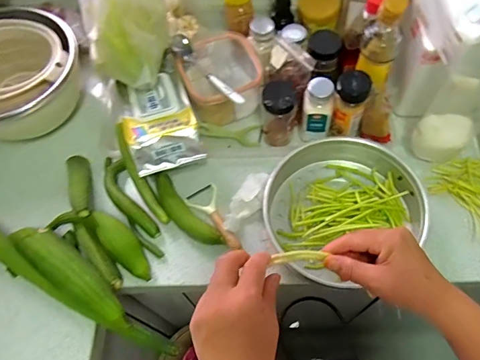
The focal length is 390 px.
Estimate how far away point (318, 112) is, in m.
0.652
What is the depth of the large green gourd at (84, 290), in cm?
58.6
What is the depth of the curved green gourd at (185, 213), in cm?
65.3
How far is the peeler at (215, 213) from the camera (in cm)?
65.5
